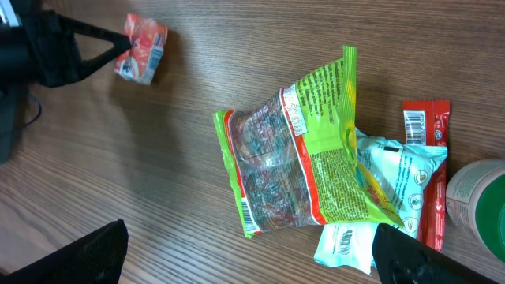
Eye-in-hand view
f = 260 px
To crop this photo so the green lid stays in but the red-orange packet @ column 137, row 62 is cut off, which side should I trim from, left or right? left
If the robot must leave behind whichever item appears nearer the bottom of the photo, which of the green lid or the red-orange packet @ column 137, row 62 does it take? the red-orange packet
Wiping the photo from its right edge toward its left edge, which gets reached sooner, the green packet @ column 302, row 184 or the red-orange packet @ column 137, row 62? the green packet
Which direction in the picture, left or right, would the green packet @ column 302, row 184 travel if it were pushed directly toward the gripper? left
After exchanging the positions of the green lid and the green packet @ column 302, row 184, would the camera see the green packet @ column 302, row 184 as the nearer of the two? yes
